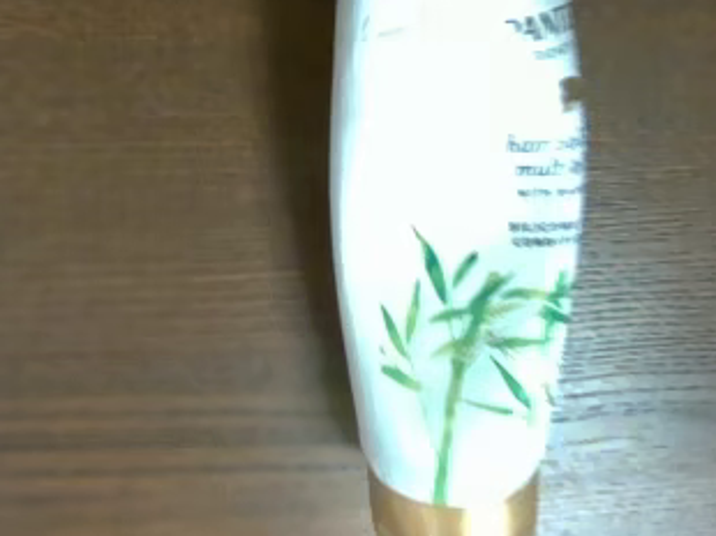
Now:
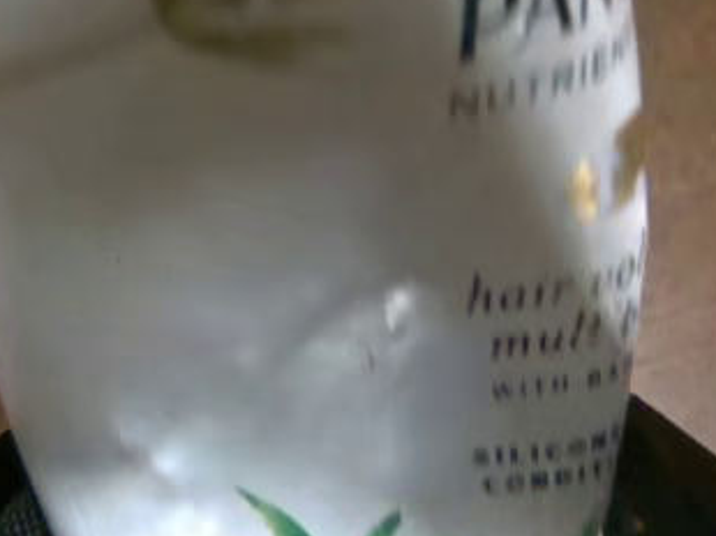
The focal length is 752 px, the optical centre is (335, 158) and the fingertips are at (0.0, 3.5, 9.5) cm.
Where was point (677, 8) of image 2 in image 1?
[674, 63]
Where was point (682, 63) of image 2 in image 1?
[678, 93]
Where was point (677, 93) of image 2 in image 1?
[676, 109]
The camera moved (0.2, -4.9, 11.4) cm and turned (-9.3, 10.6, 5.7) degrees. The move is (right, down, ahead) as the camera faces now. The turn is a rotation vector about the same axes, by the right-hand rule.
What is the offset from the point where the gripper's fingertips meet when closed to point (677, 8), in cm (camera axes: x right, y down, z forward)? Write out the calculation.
Same point in image 1: (674, 63)
Lens distortion: small
Without the rotation = (674, 63) rotated by (9.3, -10.6, -5.7) degrees = (510, -81)
Parallax in x = 510 − 677 = -167 px
Pixels from centre = 510 − 335 = 175 px
Depth = (focal length × move right − pixels from centre × move ahead) / parallax = (752 × 0.2 − 175 × 11.4) / (-167) = (150.4 − 1995) / (-167) = -1844.6 / (-167) = 11.0 cm
Right of the camera = (x − centre x) × depth / focal length = (677 − 335) × 11.0 / 752 = 5.0 cm
Down from the camera = (y − centre y) × depth / focal length = (8 − 158) × 11.0 / 752 = -2.2 cm
From the fingertips = (right, down, depth) − fingertips = (5.0, -2.2, 11.0) − (0.0, 3.5, 9.5) = (5.0, -5.7, 1.5) cm
Is that point where the fingertips would close? no
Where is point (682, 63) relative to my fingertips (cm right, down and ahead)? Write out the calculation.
Same point in image 1: (678, 93)
Lens distortion: small
Without the rotation = (678, 93) rotated by (9.3, -10.6, -5.7) degrees = (515, -51)
Parallax in x = 515 − 682 = -167 px
Pixels from centre = 515 − 335 = 180 px
Depth = (focal length × move right − pixels from centre × move ahead) / parallax = (752 × 0.2 − 180 × 11.4) / (-167) = (150.4 − 2052) / (-167) = -1901.6 / (-167) = 11.4 cm
Right of the camera = (x − centre x) × depth / focal length = (682 − 335) × 11.4 / 752 = 5.3 cm
Down from the camera = (y − centre y) × depth / focal length = (63 − 158) × 11.4 / 752 = -1.4 cm
From the fingertips = (right, down, depth) − fingertips = (5.3, -1.4, 11.4) − (0.0, 3.5, 9.5) = (5.3, -4.9, 1.9) cm
Is that point where the fingertips would close? no
